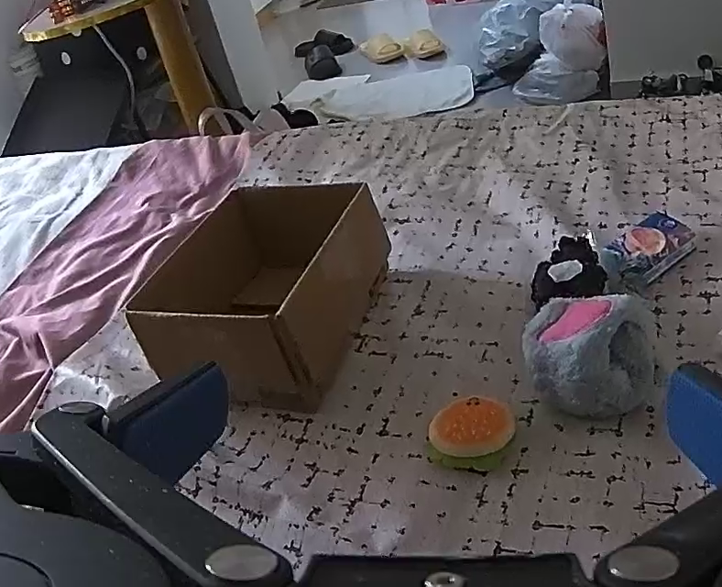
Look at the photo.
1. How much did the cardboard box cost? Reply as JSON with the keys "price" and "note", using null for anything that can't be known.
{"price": null, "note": "The photo doesn't show what the cardboard box cost, so I can't tell."}
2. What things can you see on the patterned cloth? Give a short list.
Cardboard box, toy burger, grey fluffy item, small black item, blue carton
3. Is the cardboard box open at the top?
Yes, it's open.
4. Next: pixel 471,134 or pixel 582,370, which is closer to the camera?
That would be pixel 582,370.
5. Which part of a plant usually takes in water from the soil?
The roots
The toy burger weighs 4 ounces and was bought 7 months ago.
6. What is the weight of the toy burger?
The toy burger weighs 4 ounces.
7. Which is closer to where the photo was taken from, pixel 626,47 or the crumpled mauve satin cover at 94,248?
The crumpled mauve satin cover at 94,248 sits closer.
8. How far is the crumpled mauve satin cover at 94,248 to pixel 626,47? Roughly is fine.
I'd say 140cm.
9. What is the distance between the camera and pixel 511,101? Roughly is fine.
I'd estimate 186cm.
